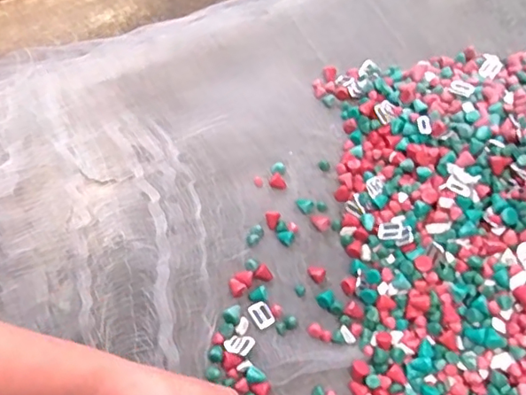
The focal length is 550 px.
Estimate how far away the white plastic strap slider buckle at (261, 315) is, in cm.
49.4
